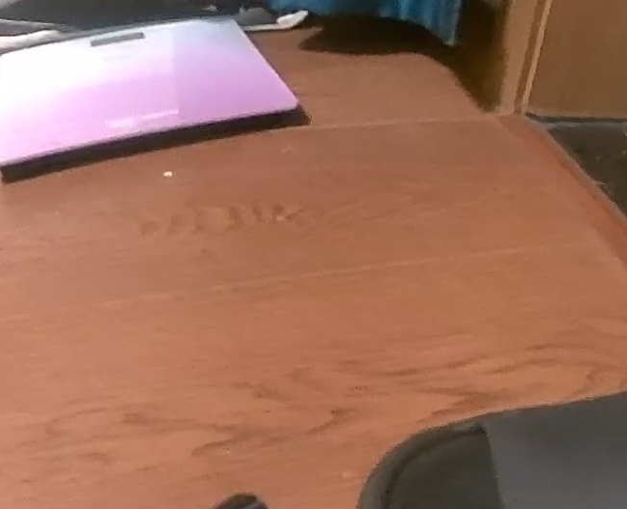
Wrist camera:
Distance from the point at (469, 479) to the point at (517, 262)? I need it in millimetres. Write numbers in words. One hundred ninety-eight millimetres.
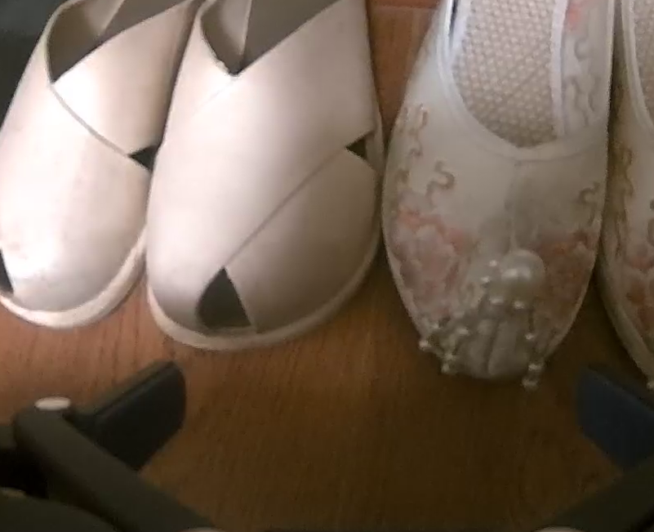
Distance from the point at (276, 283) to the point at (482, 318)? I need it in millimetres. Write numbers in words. Seventy-three millimetres.
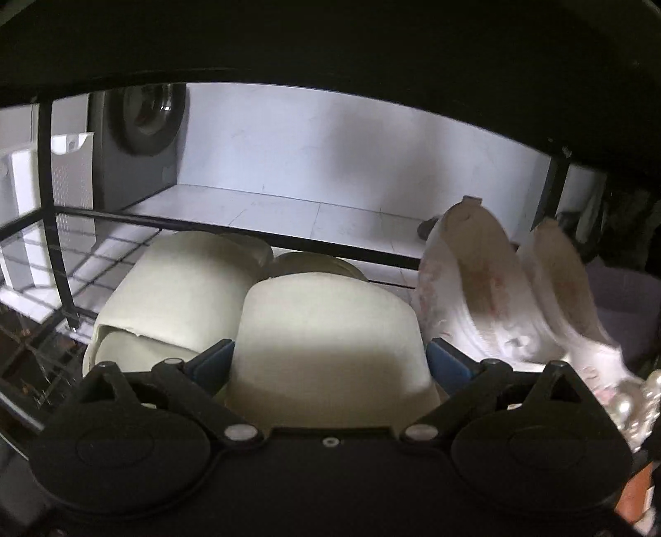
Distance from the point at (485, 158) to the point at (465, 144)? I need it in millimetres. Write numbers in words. One hundred twenty-eight millimetres.
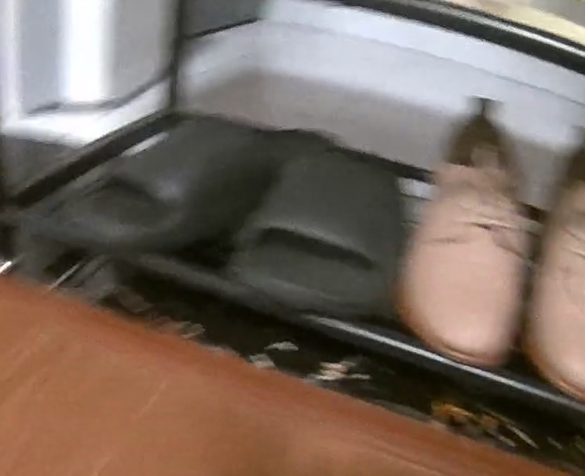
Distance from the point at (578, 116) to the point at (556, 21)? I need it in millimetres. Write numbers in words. One thousand two hundred fifty-two millimetres.
